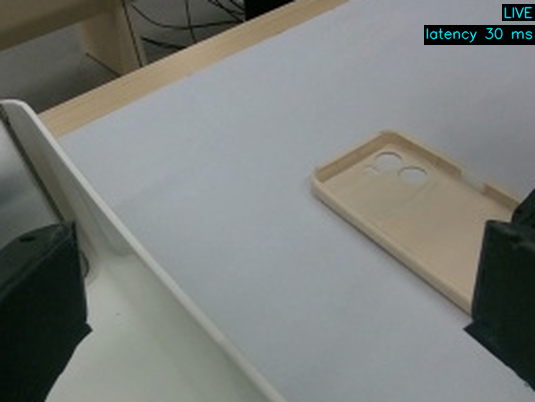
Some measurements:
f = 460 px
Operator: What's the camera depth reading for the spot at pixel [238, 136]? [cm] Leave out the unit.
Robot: 36.2
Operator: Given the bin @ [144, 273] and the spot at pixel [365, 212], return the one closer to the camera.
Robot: bin @ [144, 273]
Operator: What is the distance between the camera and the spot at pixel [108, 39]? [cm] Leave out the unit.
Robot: 178.9
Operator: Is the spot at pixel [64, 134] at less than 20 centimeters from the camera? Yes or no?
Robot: No.
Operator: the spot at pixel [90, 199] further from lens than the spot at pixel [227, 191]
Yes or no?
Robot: No.
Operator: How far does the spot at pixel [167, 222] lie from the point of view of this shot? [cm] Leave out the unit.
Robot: 29.6
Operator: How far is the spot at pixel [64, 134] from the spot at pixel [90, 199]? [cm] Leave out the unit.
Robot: 28.1
